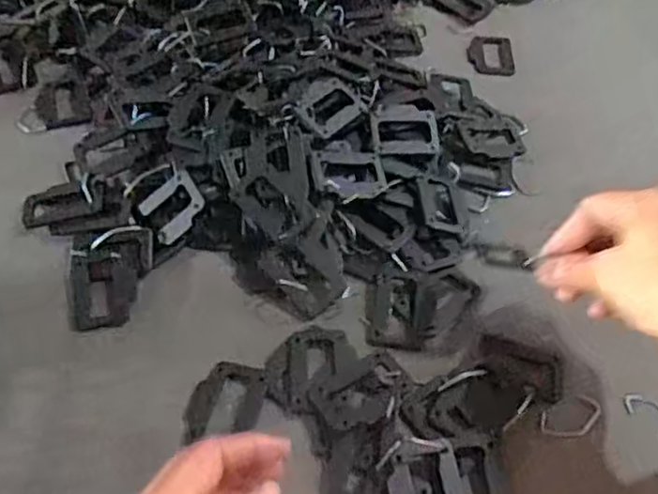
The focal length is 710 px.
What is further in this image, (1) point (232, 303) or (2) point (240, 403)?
(1) point (232, 303)

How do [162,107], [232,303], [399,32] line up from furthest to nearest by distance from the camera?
[399,32], [162,107], [232,303]

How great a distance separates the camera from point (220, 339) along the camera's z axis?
428 mm

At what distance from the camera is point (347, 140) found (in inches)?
19.64

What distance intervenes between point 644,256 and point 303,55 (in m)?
0.326

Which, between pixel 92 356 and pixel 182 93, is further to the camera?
pixel 182 93

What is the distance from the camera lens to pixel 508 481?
366mm

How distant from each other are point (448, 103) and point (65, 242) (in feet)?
0.978

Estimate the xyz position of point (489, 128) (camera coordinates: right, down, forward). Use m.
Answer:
(0.125, -0.092, 0.543)

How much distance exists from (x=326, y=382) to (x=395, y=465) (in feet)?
0.213

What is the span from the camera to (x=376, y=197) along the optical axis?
1.560ft

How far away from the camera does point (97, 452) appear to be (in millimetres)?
384

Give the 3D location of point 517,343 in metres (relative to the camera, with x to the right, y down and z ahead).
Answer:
(0.113, 0.058, 0.419)

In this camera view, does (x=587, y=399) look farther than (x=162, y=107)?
No

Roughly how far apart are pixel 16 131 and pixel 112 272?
171 millimetres

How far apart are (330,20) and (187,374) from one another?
1.108ft

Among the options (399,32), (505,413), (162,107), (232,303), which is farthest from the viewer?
(399,32)

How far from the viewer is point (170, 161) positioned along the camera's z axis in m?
0.486

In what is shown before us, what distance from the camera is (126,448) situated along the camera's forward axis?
1.271 ft

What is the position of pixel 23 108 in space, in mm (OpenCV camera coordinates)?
(-236, -107, 560)

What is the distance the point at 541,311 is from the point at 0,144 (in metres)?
0.406

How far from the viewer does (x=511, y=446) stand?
1.235ft

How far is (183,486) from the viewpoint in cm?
28.5
